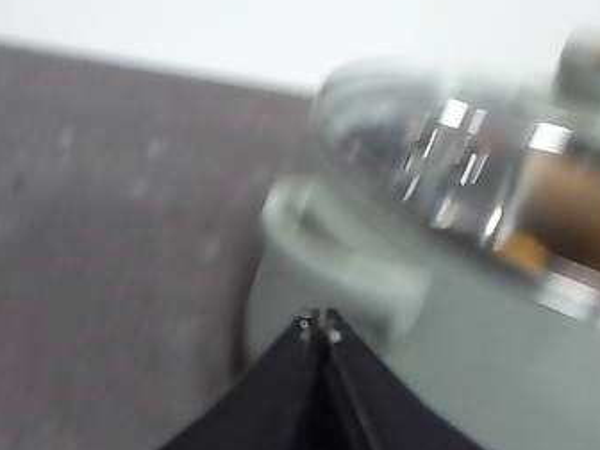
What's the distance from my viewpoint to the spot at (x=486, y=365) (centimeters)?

27.3 cm

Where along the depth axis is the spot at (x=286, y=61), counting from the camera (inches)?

32.5 in

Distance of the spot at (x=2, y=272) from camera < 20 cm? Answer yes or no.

No

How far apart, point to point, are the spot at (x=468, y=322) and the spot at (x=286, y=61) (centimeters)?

59.3 cm

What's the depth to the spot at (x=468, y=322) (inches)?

10.7 in

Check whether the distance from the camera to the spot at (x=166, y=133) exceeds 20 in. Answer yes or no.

Yes

